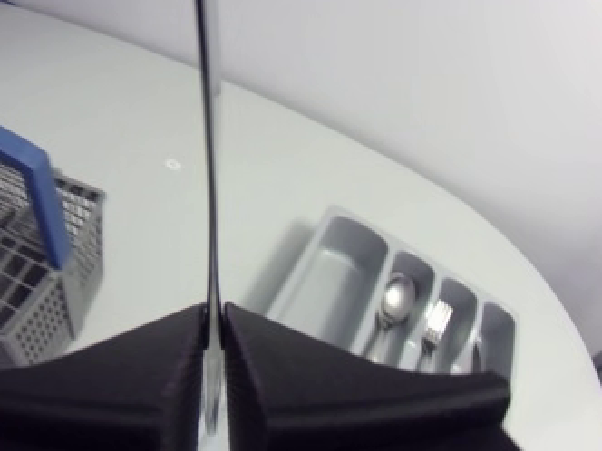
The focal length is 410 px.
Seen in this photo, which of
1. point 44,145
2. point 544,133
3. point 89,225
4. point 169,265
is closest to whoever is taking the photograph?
point 89,225

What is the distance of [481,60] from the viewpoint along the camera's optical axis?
570 millimetres

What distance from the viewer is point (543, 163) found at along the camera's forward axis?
631 millimetres

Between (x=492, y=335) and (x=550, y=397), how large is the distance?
0.149m

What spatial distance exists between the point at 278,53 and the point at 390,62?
0.641ft

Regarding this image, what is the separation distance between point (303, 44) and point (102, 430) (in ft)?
2.279

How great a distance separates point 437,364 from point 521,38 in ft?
1.575

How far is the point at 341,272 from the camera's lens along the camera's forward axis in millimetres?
491

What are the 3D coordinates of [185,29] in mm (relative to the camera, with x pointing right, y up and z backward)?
(-204, 368, -688)

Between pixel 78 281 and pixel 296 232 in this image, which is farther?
pixel 296 232

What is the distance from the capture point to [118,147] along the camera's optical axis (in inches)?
20.13

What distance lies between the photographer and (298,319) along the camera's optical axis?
1.400 feet

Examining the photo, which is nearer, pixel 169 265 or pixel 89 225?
pixel 89 225

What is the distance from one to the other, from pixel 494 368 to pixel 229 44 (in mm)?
660

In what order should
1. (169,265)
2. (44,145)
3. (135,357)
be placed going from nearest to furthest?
(135,357) → (169,265) → (44,145)

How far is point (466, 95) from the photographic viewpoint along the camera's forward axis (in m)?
0.614

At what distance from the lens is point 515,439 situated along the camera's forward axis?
40.9 centimetres

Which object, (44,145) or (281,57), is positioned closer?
(44,145)

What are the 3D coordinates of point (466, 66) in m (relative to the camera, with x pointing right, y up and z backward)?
(0.273, 0.243, -0.584)

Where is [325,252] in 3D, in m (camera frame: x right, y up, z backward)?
(0.030, -0.033, -0.500)

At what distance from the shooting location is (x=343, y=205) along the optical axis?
0.580 m

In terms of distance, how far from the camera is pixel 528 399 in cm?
45.4

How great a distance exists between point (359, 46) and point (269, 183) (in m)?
0.281
